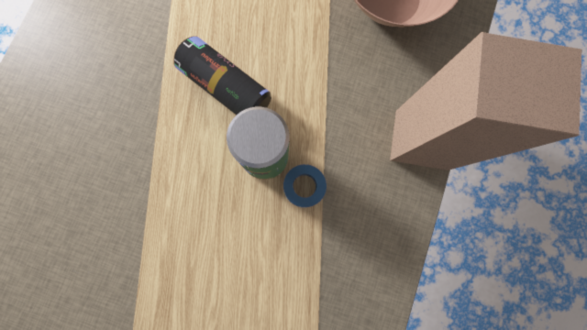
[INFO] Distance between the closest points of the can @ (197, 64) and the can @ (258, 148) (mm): 13
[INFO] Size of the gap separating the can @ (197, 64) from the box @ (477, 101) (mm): 180
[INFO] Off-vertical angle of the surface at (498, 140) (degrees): 0
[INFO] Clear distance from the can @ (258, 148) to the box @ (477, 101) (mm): 145
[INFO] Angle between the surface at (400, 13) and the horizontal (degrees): 0
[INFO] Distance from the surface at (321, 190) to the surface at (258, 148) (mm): 133
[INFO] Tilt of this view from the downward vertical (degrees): 9
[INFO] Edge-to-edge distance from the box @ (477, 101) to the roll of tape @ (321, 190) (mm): 100
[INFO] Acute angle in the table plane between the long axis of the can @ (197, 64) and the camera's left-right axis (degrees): 38
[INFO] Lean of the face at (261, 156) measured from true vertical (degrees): 90
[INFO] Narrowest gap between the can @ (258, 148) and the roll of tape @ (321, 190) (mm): 8
